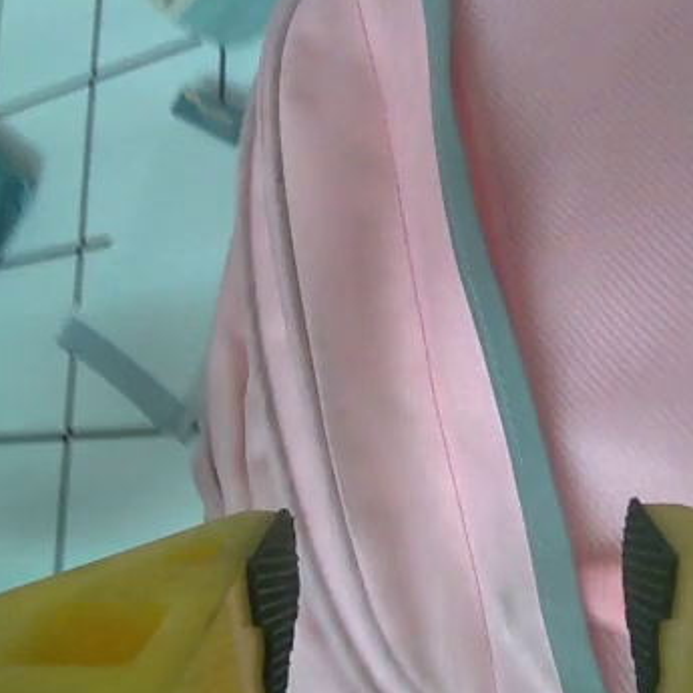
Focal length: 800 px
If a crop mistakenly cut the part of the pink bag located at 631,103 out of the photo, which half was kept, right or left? left
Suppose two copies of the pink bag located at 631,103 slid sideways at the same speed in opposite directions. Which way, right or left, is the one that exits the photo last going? left
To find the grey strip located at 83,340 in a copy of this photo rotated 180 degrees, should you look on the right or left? right
